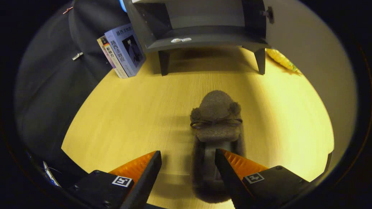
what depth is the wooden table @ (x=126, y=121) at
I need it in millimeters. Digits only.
291

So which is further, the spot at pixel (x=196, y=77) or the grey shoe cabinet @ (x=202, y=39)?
spot at pixel (x=196, y=77)

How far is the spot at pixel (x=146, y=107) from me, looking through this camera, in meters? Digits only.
0.306

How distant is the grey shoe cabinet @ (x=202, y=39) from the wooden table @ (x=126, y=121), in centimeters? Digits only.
31.0

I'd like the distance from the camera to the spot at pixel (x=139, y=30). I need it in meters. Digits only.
0.233

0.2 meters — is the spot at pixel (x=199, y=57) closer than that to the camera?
no

